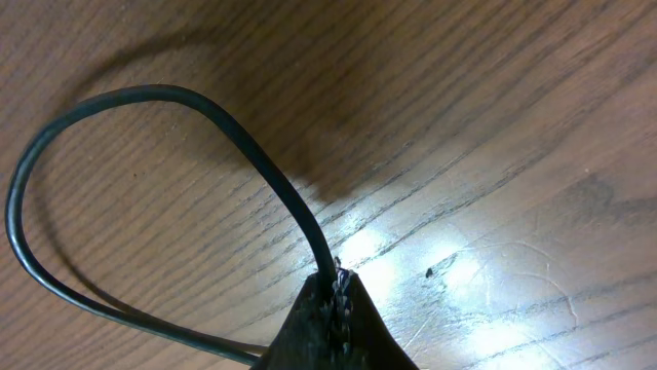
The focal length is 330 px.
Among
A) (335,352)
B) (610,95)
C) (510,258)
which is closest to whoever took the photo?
(335,352)

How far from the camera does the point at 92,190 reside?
0.135m

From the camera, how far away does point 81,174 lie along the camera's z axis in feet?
0.438

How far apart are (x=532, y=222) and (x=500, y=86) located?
53 mm

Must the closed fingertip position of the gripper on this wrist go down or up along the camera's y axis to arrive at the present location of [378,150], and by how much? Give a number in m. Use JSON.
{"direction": "up", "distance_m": 0.047}

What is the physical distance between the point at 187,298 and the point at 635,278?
0.185 metres

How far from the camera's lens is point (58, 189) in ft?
0.447

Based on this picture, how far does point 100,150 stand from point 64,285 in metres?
0.070

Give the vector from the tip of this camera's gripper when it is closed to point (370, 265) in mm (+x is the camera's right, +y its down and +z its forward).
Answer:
(18, -1, 42)

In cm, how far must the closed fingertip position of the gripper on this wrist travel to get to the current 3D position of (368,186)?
4.9

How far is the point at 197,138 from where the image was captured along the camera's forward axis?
0.126 m

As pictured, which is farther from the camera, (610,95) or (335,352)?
(610,95)

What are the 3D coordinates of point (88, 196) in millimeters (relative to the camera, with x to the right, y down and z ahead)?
(-98, 6, 136)

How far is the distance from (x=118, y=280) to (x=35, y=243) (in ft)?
0.128

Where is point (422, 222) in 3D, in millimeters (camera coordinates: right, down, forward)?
(38, 15, 129)

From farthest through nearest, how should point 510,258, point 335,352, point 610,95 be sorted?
1. point 510,258
2. point 610,95
3. point 335,352

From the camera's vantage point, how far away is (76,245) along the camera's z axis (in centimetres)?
14.4

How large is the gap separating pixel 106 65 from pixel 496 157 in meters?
0.145

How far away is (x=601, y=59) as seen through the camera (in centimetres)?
10.8

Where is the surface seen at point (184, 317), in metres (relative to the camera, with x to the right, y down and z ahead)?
(-0.065, 0.061, 0.151)

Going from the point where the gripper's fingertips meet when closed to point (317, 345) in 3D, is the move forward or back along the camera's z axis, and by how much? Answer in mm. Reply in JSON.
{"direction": "back", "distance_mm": 34}

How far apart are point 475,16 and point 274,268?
0.119m

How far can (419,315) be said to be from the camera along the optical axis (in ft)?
0.466

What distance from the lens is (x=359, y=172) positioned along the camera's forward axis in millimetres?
125

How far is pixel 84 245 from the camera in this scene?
143 mm

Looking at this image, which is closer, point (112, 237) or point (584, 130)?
point (584, 130)
